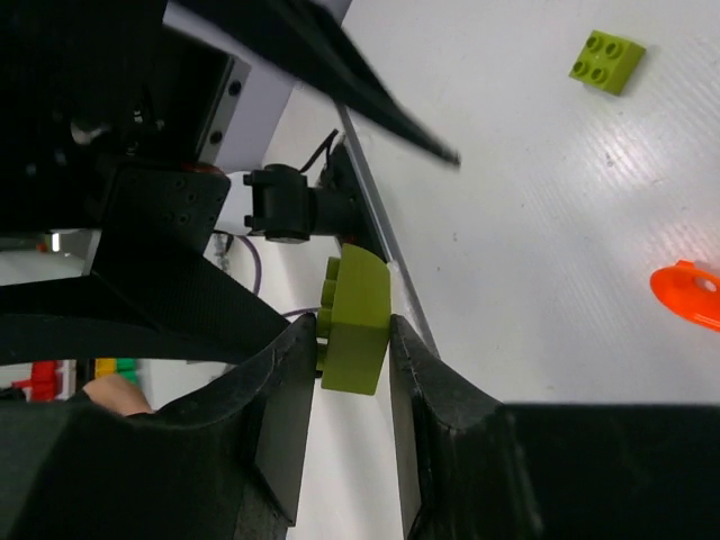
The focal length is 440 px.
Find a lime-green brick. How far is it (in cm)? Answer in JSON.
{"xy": [356, 321], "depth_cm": 13.7}
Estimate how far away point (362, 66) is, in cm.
13.4
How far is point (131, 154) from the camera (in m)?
0.148
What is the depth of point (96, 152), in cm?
13.9
